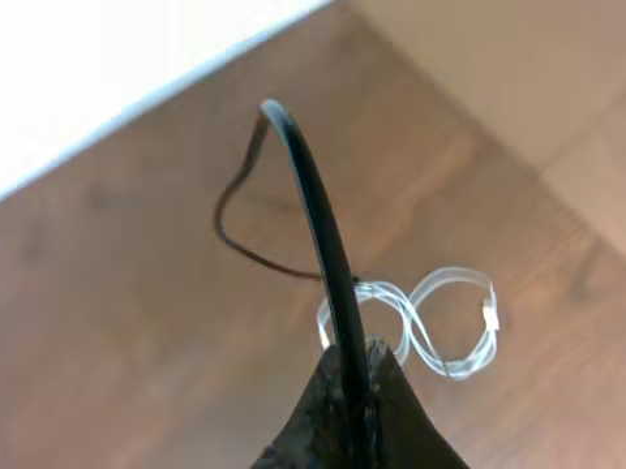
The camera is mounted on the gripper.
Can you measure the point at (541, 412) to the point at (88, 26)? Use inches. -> ~25.6 inches.
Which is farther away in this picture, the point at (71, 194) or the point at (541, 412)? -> The point at (71, 194).
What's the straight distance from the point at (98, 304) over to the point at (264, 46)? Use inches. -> ~16.2 inches.
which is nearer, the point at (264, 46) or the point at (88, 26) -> The point at (88, 26).
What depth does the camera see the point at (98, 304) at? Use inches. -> ~19.5 inches.
